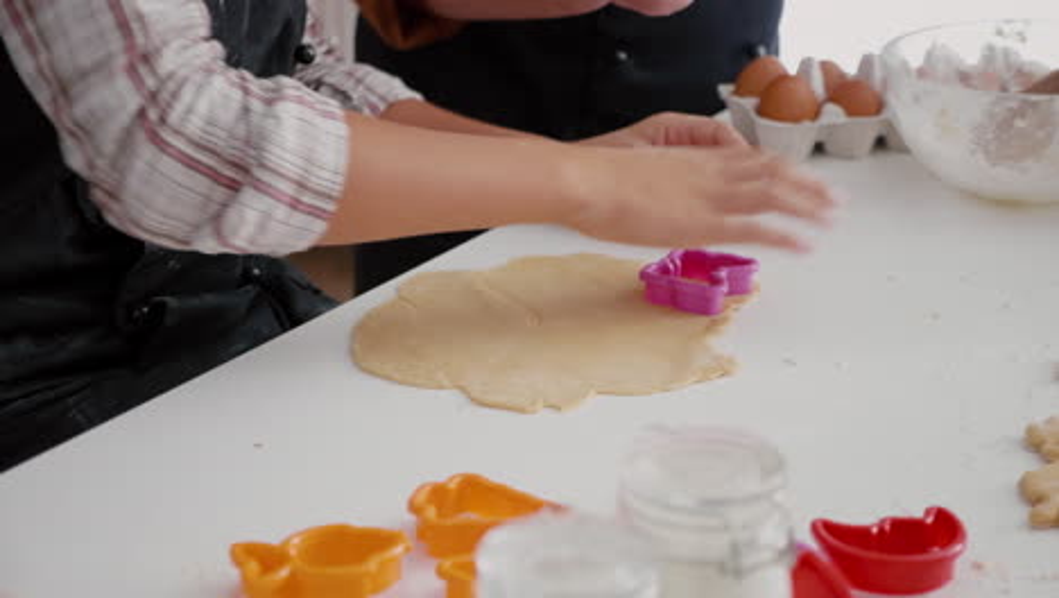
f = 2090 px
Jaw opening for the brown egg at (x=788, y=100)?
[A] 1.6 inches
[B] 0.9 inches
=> A
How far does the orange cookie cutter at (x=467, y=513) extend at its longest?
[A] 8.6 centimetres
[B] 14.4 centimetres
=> A
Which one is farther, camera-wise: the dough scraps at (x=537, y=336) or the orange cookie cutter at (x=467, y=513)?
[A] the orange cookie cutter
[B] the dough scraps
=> B
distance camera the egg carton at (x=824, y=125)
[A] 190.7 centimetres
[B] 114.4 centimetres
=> A
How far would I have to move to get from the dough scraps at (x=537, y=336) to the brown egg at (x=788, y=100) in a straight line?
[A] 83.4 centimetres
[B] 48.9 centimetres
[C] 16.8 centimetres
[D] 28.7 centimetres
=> B
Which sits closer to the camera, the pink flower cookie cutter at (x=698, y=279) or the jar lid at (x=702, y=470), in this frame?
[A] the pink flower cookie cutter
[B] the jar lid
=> B
